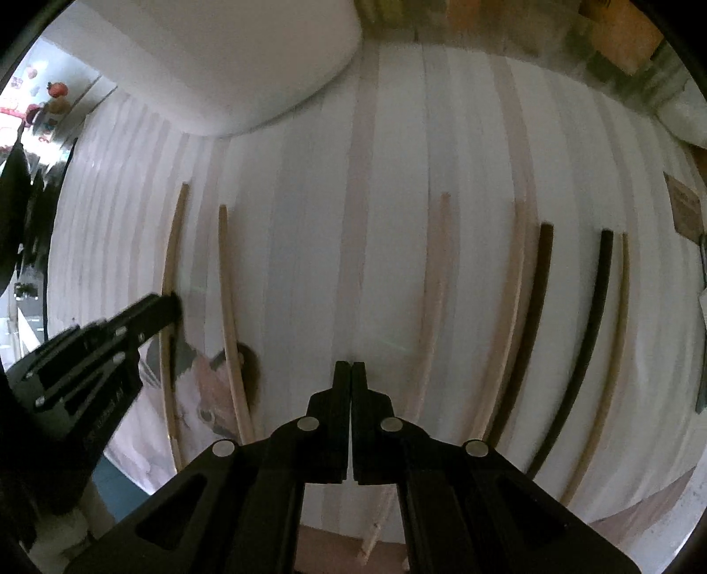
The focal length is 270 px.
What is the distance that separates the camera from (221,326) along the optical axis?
0.137 m

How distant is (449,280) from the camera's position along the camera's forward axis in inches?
4.37

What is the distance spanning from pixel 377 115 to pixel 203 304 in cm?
14.0

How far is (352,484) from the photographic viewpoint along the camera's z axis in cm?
12.8

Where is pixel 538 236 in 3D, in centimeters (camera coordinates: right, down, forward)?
(8.3, -2.9, 10.1)

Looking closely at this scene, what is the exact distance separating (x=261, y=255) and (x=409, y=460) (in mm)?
113

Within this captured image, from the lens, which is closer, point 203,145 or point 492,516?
point 492,516

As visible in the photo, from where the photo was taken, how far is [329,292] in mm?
124

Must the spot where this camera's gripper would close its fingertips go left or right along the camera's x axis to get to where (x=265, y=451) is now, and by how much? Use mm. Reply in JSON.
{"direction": "left", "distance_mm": 27}

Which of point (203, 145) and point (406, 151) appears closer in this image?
point (406, 151)

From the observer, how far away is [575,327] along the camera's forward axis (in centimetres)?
9.9

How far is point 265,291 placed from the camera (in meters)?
0.131

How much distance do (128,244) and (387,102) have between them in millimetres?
207

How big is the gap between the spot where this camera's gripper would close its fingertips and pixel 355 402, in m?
0.040

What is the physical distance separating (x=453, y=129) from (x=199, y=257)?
153 mm

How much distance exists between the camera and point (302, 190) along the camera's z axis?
0.126 meters

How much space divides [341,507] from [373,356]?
0.103 meters

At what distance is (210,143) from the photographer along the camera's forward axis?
0.139 meters

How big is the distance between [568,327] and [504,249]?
50 mm

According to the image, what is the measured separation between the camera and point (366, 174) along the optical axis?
0.386ft

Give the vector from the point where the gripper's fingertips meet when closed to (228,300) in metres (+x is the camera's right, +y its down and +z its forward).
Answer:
(-0.068, -0.037, 0.005)

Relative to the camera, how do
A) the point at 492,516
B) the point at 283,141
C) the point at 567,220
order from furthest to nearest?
the point at 283,141 → the point at 567,220 → the point at 492,516

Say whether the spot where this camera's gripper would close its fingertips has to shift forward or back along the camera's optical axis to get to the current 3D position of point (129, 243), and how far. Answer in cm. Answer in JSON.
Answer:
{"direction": "forward", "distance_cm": 2.7}

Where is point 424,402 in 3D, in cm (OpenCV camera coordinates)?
(3.2, 4.7, 11.6)

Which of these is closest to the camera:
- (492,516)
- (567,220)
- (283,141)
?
(492,516)

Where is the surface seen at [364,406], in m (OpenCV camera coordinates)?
(0.003, 0.035, 0.086)

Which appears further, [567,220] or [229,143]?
[229,143]
